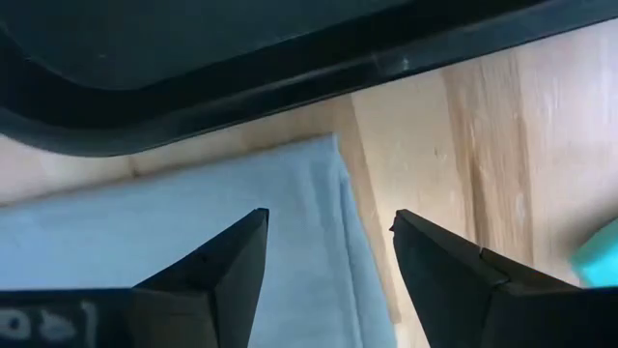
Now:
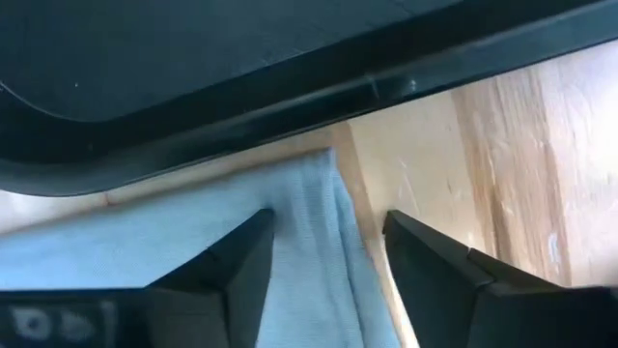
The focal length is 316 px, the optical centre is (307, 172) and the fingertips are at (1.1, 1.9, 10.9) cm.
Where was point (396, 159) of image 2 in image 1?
[391, 129]
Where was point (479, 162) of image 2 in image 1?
[462, 133]
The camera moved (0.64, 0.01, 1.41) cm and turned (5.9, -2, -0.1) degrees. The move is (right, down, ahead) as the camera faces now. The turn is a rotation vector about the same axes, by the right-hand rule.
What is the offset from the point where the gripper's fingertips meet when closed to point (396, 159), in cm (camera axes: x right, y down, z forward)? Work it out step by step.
Same point in image 1: (391, 129)
Lens distortion: small
With the camera's turn undone = (391, 129) rotated by (-5.9, 2, 0.1) degrees = (402, 162)
Shift in x = 402 - 396 = 6 px, too small to triangulate
Estimated depth ≈ 9.6 cm
Right of the camera = (x - centre x) × depth / focal length = (396 - 307) × 9.6 / 316 = 2.7 cm
Down from the camera = (y - centre y) × depth / focal length = (159 - 172) × 9.6 / 316 = -0.4 cm
From the fingertips = (right, down, depth) - fingertips = (2.7, -0.4, 9.6) - (1.1, 1.9, 10.9) = (1.6, -2.3, -1.3) cm
Would the fingertips close on that exact spot? no
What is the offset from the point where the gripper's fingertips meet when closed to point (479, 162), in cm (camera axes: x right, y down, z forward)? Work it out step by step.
Same point in image 1: (462, 133)
Lens distortion: small
With the camera's turn undone = (462, 133) rotated by (-5.9, 2, 0.1) degrees = (475, 166)
Shift in x = 475 - 479 = -4 px, too small to triangulate
Estimated depth ≈ 9.4 cm
Right of the camera = (x - centre x) × depth / focal length = (479 - 307) × 9.4 / 316 = 5.1 cm
Down from the camera = (y - centre y) × depth / focal length = (162 - 172) × 9.4 / 316 = -0.3 cm
From the fingertips = (right, down, depth) - fingertips = (5.1, -0.3, 9.4) - (1.1, 1.9, 10.9) = (4.0, -2.2, -1.5) cm
Would the fingertips close on that exact spot? no
